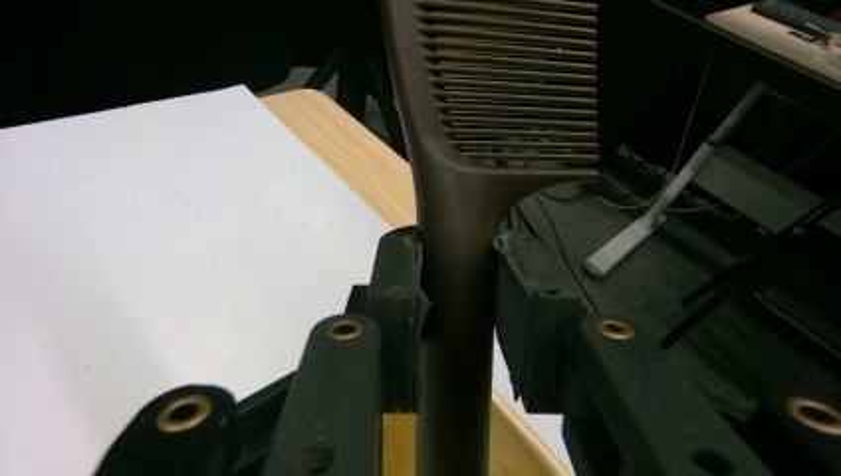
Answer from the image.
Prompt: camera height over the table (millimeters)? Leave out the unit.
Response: 267

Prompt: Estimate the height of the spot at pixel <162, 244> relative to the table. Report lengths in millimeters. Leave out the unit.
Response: 0

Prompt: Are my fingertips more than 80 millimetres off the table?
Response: Yes

